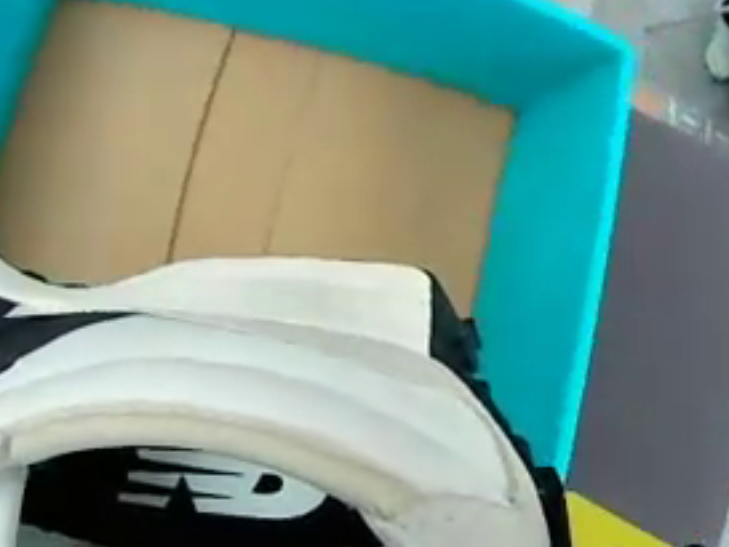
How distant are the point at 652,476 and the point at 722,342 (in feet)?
0.466

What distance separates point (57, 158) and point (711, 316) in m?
0.541

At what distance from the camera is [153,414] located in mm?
74

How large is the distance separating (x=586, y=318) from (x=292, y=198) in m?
0.200

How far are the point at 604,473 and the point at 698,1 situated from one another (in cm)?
161.2

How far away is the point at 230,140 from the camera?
353 mm

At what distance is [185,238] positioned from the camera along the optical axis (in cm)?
35.2

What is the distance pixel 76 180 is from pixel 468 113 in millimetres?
275

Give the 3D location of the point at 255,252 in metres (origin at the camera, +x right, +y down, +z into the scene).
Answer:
(-0.071, -0.014, 0.359)

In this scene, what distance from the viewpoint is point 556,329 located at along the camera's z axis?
27.6 cm

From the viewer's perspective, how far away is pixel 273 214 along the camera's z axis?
0.359 m

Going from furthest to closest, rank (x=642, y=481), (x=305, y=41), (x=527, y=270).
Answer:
(x=642, y=481), (x=305, y=41), (x=527, y=270)

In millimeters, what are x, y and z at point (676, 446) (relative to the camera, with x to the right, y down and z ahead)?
(270, 157, 425)

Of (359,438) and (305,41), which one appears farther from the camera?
(305,41)

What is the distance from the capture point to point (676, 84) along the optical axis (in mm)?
1328

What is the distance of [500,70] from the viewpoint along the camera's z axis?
33.0 centimetres

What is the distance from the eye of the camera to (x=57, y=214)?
0.333m

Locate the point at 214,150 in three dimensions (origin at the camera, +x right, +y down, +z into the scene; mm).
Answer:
(-100, -78, 352)

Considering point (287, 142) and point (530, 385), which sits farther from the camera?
point (287, 142)

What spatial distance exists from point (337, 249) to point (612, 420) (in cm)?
25.9

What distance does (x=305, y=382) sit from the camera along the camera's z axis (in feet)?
0.258

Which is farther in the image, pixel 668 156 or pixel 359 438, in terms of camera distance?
pixel 668 156

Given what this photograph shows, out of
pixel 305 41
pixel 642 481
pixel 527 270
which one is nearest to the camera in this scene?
pixel 527 270
